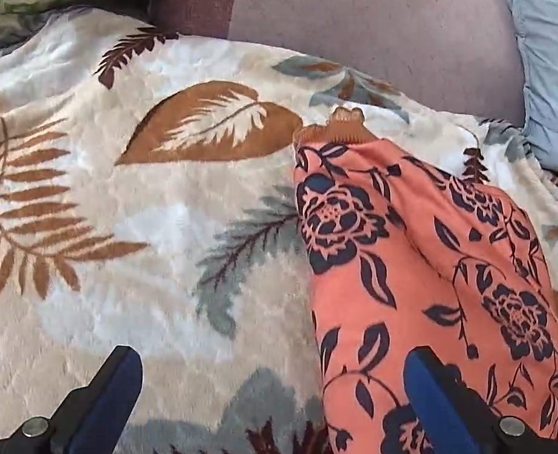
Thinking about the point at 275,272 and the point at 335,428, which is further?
the point at 275,272

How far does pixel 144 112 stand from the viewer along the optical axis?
297 mm

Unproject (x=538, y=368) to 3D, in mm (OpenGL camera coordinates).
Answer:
(195, -101, -213)

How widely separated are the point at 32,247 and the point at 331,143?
0.720ft

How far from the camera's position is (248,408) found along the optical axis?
0.194m

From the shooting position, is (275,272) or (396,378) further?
(275,272)

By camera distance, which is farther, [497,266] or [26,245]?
[497,266]

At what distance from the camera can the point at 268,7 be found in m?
0.374

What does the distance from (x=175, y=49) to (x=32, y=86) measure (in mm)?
149

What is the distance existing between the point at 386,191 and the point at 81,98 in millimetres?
261

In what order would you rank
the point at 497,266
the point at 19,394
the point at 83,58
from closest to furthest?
1. the point at 19,394
2. the point at 497,266
3. the point at 83,58

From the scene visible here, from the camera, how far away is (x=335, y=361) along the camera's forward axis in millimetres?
191

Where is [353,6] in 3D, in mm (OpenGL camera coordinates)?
(90, 264, -383)

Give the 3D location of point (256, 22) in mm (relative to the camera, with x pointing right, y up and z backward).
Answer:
(-25, 239, -385)

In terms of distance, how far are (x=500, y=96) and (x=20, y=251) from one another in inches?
23.53

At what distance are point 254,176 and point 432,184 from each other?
14.2 cm

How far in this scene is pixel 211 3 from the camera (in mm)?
367

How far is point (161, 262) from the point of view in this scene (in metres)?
0.228

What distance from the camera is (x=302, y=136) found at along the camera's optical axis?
0.276m

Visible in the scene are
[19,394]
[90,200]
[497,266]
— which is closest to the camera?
[19,394]

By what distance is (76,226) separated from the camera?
0.723 ft

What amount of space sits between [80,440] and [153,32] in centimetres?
39.0

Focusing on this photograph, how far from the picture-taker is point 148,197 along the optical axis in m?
0.253
